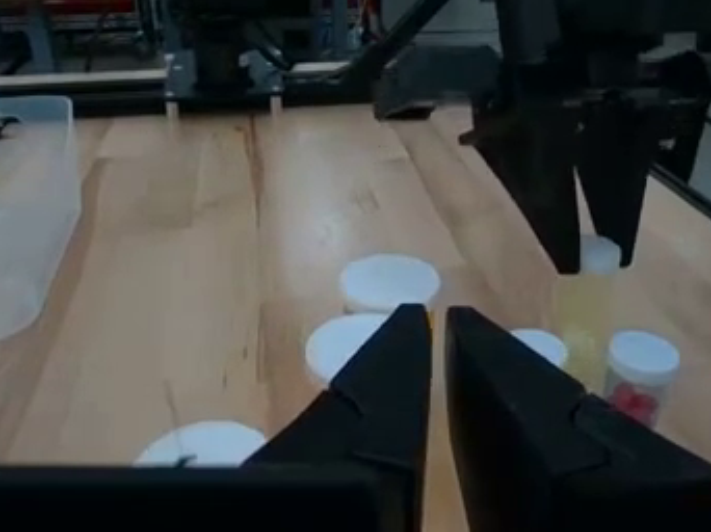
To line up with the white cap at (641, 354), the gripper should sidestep right.
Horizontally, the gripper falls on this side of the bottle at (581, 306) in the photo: left
